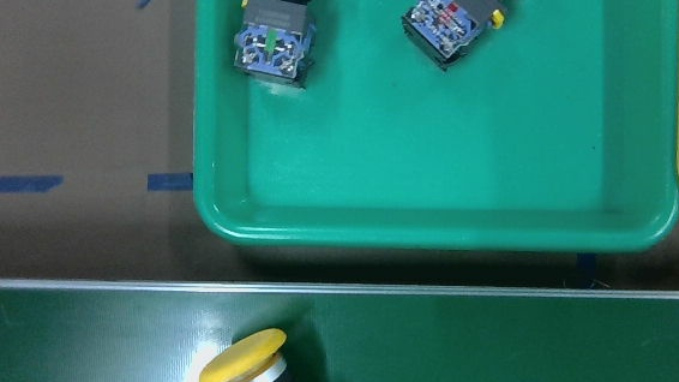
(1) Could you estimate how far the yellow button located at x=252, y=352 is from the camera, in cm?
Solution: 23.5 centimetres.
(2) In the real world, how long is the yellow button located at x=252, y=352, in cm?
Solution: Somewhere around 4.0 centimetres.
